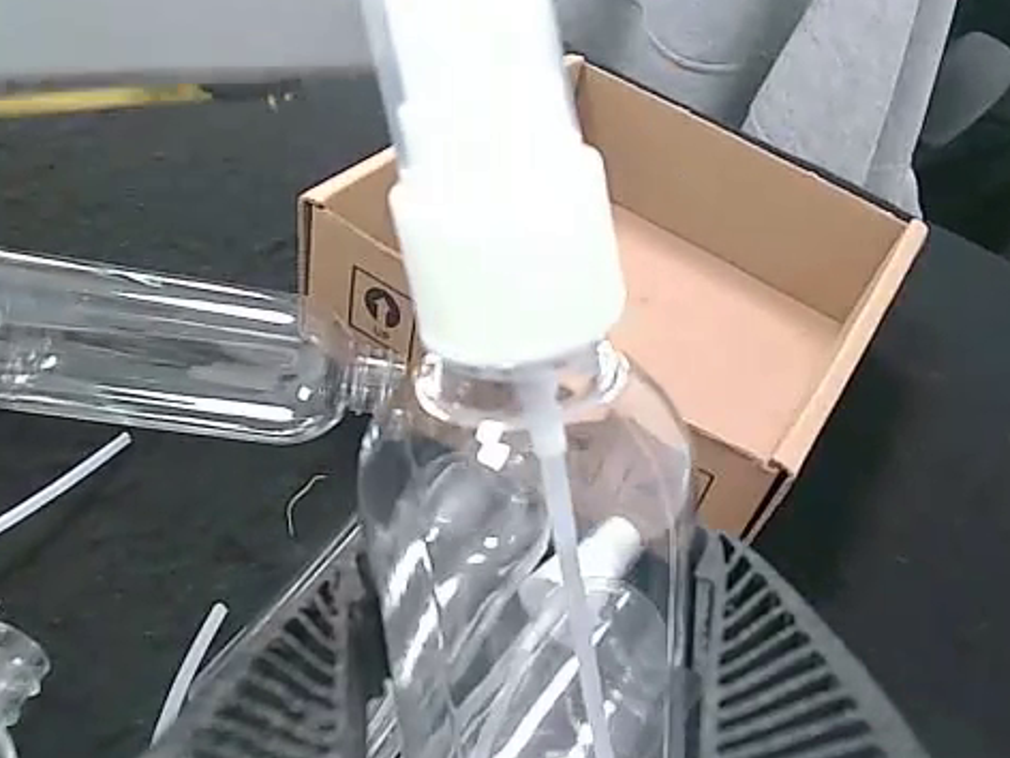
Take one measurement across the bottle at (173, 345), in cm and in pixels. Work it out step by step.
True size ~ 4.1 cm
Opposite edges: (161, 429), (183, 279)
Size in the image = sqrt((183 - 161)**2 + (429 - 279)**2) = 152 px
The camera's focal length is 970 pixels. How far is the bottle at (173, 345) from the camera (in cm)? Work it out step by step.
Depth = focal length * true size / size in the image = 970 * 4.1 / 152 = 26.2 cm
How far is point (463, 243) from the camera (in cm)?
9.3
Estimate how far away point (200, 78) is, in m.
0.091
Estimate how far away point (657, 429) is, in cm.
11.4
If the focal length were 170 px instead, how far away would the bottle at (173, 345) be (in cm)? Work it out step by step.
Depth = focal length * true size / size in the image = 170 * 4.1 / 152 = 4.6 cm
